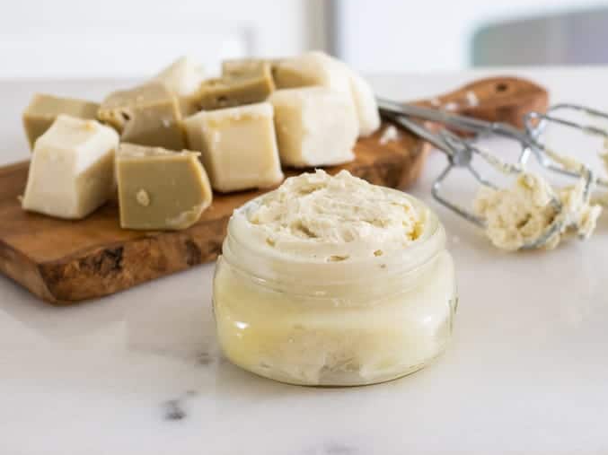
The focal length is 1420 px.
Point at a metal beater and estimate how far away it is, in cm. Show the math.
Position in the image: (471, 149)
Edges: (378, 102), (586, 201)
Size in pixels = √((586 − 378)² + (201 − 102)²) = 230 px
True size ≈ 9.8 cm
Distance from the camera = focal length × true size / size in pixels = 1420 × 9.8 / 230 = 60.5 cm
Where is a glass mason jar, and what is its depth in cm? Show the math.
Position in the image: (335, 309)
Edges: (215, 312), (455, 305)
Size in pixels = √((455 − 215)² + (312 − 305)²) = 240 px
True size ≈ 7.7 cm
Distance from the camera = focal length × true size / size in pixels = 1420 × 7.7 / 240 = 45.6 cm
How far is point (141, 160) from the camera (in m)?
0.530
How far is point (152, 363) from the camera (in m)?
0.474
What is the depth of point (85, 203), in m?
0.547
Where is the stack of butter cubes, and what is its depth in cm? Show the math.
Position in the image: (192, 137)
Edges: (30, 172), (375, 100)
Size in pixels = √((375 − 30)² + (172 − 100)²) = 352 px
True size ≈ 14.2 cm
Distance from the camera = focal length × true size / size in pixels = 1420 × 14.2 / 352 = 57.3 cm
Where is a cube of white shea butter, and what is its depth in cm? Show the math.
Position in the image: (331, 79)
Edges: (286, 58), (378, 110)
Size in pixels = √((378 − 286)² + (110 − 58)²) = 106 px
True size ≈ 4.7 cm
Distance from the camera = focal length × true size / size in pixels = 1420 × 4.7 / 106 = 63.0 cm
